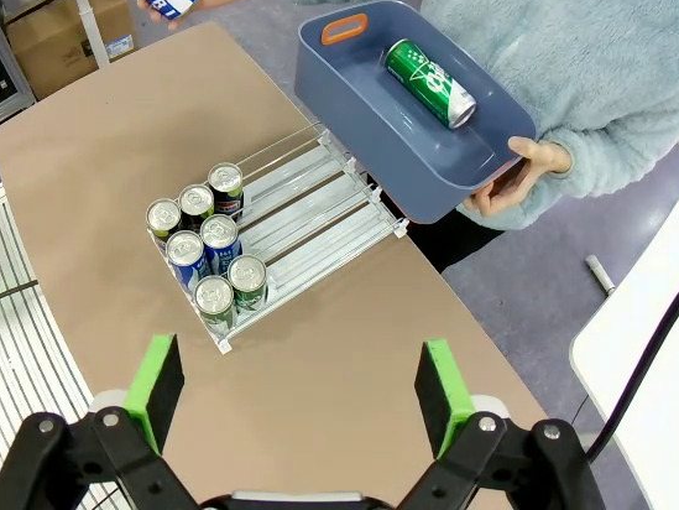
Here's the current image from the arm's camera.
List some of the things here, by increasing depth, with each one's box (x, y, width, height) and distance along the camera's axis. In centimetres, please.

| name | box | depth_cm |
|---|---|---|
| green soda can | [385, 40, 91, 89] | 54.1 |
| green soda can | [194, 276, 43, 61] | 56.2 |
| green soda can | [228, 255, 40, 58] | 58.0 |
| white metal rack | [203, 124, 205, 230] | 77.9 |

